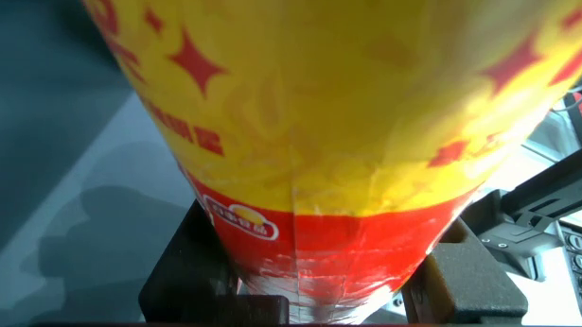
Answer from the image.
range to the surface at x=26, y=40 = 28.3 cm
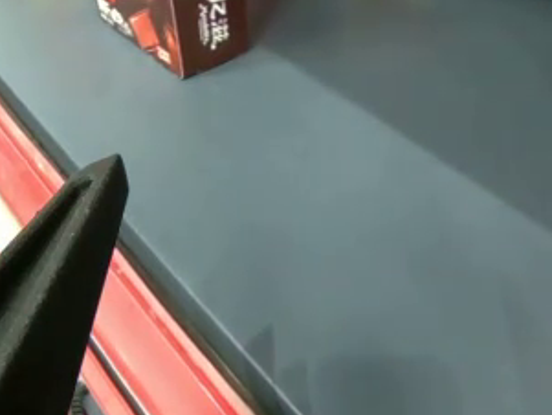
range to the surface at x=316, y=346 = 21.8 cm
